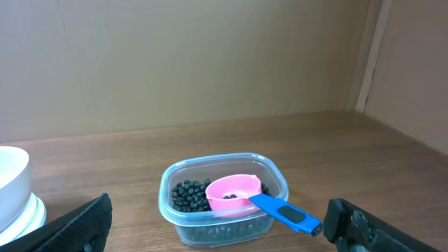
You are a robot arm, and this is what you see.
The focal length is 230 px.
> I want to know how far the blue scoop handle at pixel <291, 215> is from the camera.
0.214 m
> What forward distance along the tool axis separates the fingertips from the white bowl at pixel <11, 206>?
0.130 m
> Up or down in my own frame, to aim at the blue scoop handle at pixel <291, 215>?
Down
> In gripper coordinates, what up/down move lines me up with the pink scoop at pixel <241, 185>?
Down: 0.146 m
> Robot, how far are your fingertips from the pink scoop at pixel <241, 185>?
0.244 m
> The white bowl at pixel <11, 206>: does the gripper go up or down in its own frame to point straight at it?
Down
